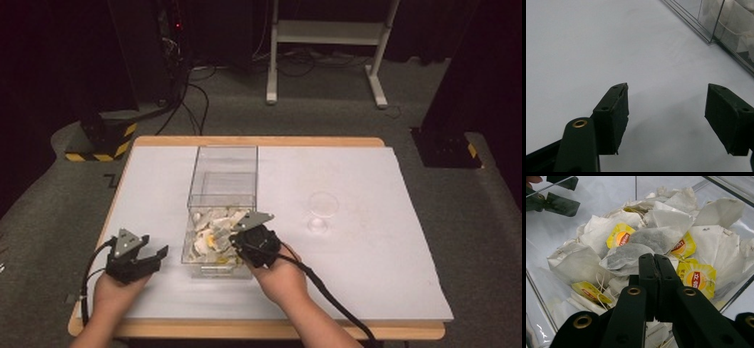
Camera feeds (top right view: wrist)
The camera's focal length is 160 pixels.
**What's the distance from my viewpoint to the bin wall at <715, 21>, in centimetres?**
Looks like 14.6 centimetres.

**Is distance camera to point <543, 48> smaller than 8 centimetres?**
No.

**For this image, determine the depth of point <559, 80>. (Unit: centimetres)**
That's 15.4 centimetres.

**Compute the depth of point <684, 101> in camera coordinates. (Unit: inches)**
Close to 5.0 inches.

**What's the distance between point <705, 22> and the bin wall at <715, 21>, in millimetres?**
Roughly 19 millimetres in a straight line.

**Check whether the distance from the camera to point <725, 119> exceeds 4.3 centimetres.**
Yes.

